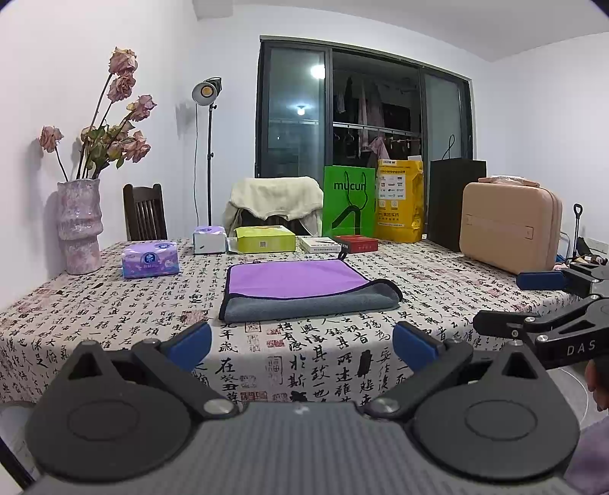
Which is nearer in depth, pixel x=157, y=148 or pixel x=101, y=254?
Options: pixel x=157, y=148 | pixel x=101, y=254
-> pixel x=101, y=254
Estimate how far from the lens pixel x=262, y=171 is.
Options: 4.60 metres | 0.63 metres | 1.22 metres | 2.37 metres
-> 2.37 metres
please estimate depth for pixel x=427, y=104
Options: 2.50 metres | 0.93 metres | 0.57 metres | 1.52 metres
-> 2.50 metres
How far does the camera sit from pixel x=495, y=366?
Options: 0.03 metres | 0.07 metres | 0.04 metres | 0.02 metres
-> 0.07 metres
Now determine: pixel x=150, y=201 or pixel x=409, y=262, which is farther from the camera?
Options: pixel x=409, y=262 | pixel x=150, y=201
-> pixel x=150, y=201
